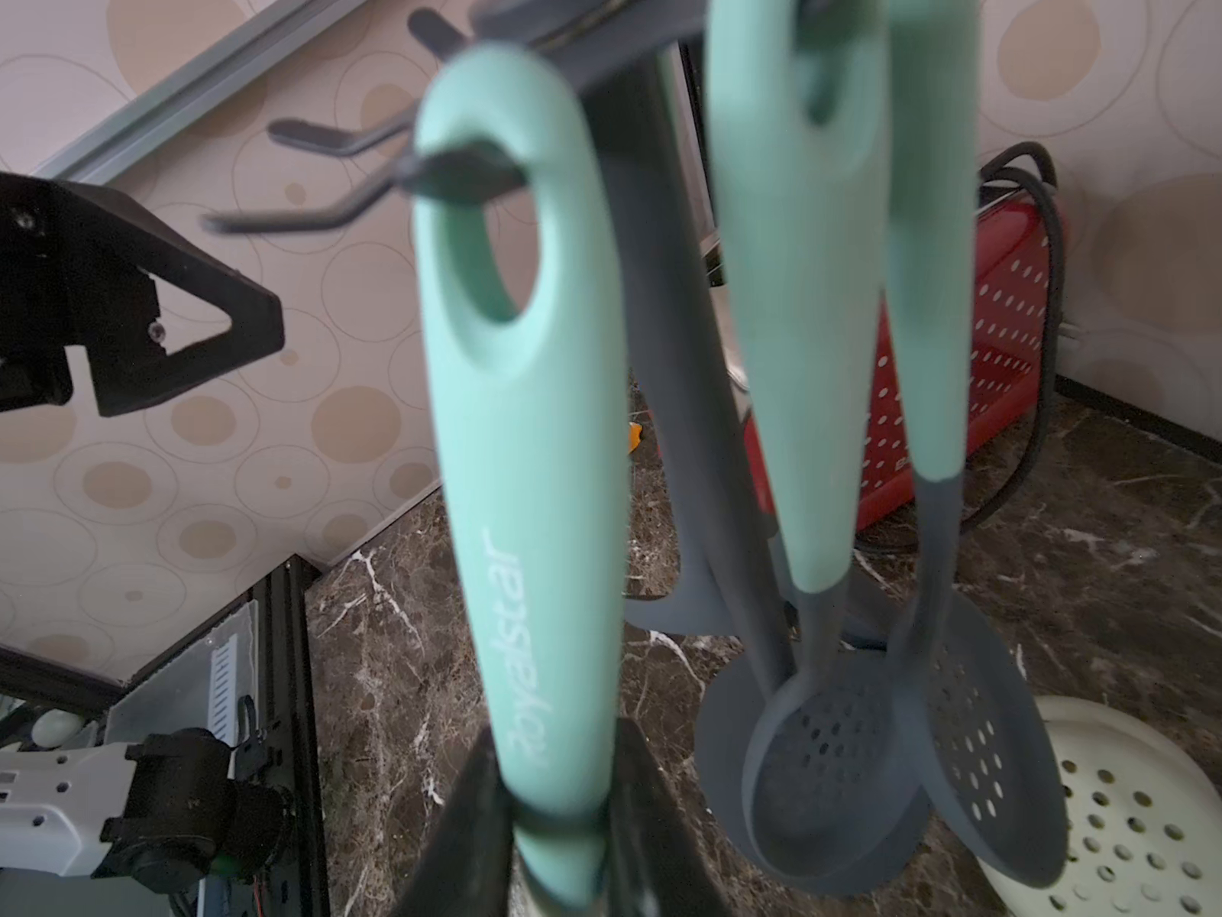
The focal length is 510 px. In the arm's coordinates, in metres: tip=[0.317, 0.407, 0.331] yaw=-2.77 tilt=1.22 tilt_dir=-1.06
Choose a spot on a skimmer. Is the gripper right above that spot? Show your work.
Skimmer: pixel (525, 477)
Spot straight below the gripper: (561, 747)
Offset right in the picture ≈ 0.019 m (measured in the arm's xy plane; from this camera angle, the point appears left of the landing spot)
Offset up in the picture ≈ 0.009 m
Picture right, in the arm's axes = (cos(yaw), sin(yaw)) = (cos(-2.77), sin(-2.77)) = (-0.932, -0.363)
Picture up, in the arm's axes = (-sin(yaw), cos(yaw)) = (0.363, -0.932)
Move = offset right × picture right + offset up × picture up = 0.019 × (-0.932, -0.363) + 0.009 × (0.363, -0.932) = (-0.014, -0.015) m
New position = tip + move = (0.317, 0.407) + (-0.014, -0.015) = (0.303, 0.392) m
Distance to move = √((-0.014)² + (-0.015)²) = 0.021 m
Lined up (within 0.02 m)? 0.021 ≥ 0.02, so no
